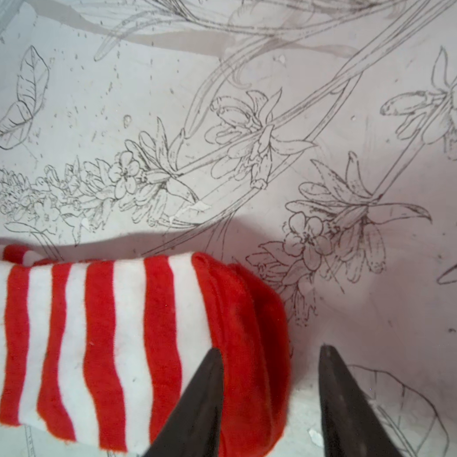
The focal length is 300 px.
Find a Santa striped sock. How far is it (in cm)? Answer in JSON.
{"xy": [3, 336], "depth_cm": 15.5}
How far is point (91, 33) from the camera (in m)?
0.169
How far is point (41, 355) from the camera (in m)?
0.147
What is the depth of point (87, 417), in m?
0.136
